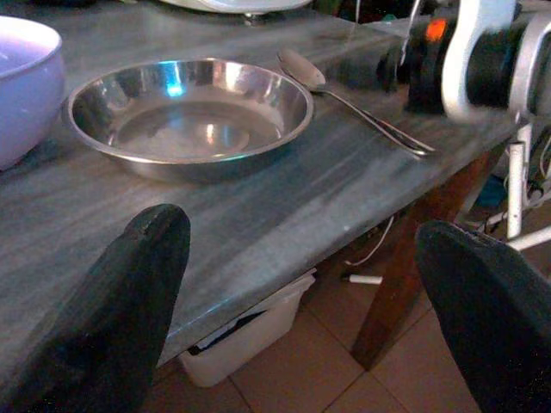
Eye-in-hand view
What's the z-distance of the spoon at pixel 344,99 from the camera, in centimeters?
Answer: 31.7 cm
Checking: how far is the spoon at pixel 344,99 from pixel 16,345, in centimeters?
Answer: 28.6 cm
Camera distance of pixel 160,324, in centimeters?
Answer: 7.8 cm
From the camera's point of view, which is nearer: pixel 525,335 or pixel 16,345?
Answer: pixel 525,335
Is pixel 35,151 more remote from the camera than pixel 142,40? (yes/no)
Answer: no
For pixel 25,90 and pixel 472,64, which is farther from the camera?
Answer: pixel 472,64
